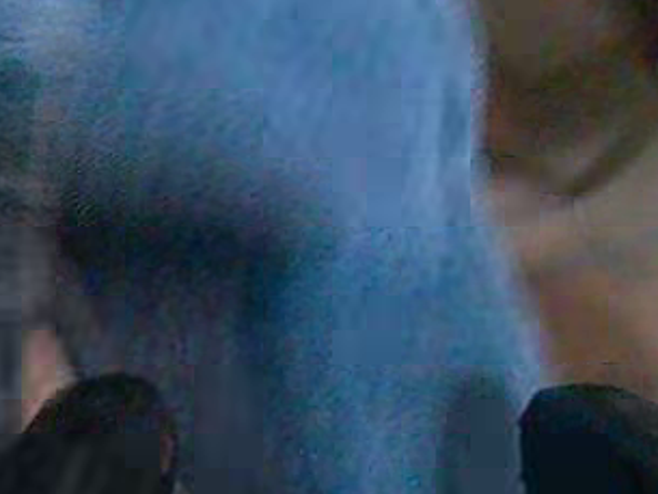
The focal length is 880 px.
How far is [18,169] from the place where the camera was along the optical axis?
0.099 m

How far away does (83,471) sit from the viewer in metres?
0.073

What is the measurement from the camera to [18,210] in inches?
3.86

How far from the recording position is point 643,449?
0.078 meters

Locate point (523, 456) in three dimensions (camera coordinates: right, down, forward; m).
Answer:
(0.023, 0.025, 0.103)

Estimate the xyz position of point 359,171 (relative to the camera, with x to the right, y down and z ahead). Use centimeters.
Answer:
(0.4, -1.1, 12.9)

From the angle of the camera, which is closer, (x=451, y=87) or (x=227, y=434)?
(x=227, y=434)

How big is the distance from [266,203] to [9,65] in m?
0.037

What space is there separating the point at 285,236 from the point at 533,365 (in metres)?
0.043

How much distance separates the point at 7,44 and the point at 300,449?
0.060 metres

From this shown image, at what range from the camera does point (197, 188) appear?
11.3cm

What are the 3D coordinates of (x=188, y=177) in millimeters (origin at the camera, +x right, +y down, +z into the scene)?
(-18, -9, 113)

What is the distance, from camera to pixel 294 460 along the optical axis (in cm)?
10.8

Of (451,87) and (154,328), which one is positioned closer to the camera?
(154,328)

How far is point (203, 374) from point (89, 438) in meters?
0.032

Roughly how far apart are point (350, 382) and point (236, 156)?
34 mm

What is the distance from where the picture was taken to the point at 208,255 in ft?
0.368

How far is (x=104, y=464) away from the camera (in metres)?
0.075

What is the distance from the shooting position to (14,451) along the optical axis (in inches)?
2.97

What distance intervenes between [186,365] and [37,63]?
40 millimetres

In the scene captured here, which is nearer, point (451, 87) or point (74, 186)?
point (74, 186)
